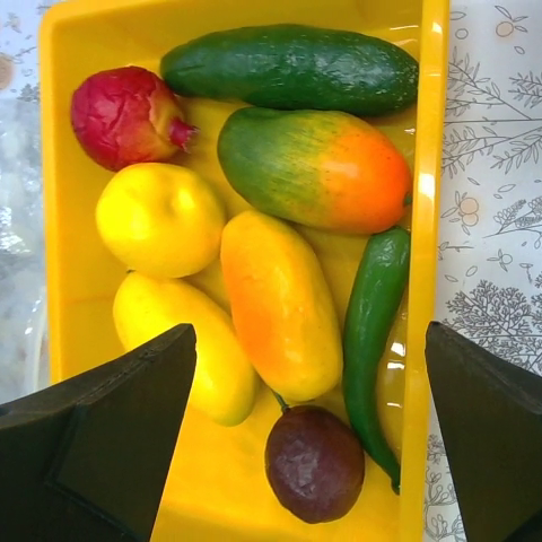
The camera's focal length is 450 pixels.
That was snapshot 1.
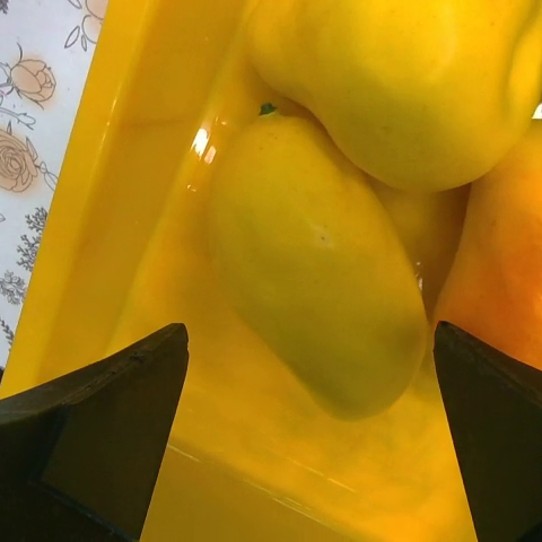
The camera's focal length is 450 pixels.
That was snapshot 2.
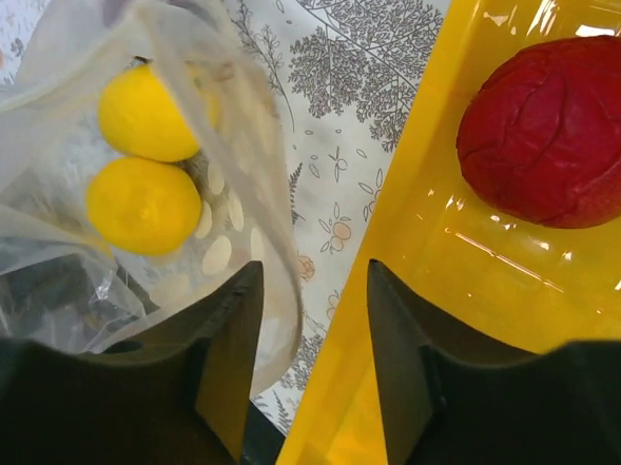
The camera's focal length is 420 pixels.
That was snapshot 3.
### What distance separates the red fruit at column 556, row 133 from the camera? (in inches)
Approx. 4.7 inches.

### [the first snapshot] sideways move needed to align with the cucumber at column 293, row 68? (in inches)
Left by 0.4 inches.

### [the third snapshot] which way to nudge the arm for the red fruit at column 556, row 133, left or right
Right.

